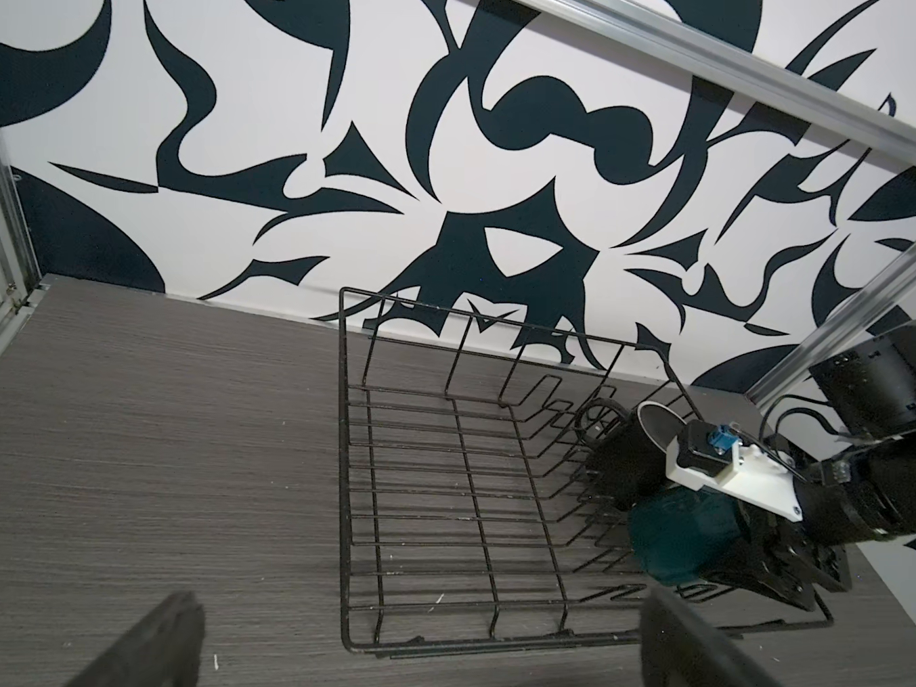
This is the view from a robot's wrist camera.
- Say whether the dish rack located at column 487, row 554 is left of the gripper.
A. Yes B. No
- B
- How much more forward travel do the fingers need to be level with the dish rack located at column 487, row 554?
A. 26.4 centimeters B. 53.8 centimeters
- A
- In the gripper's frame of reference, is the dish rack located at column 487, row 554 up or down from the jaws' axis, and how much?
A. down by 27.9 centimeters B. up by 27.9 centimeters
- A
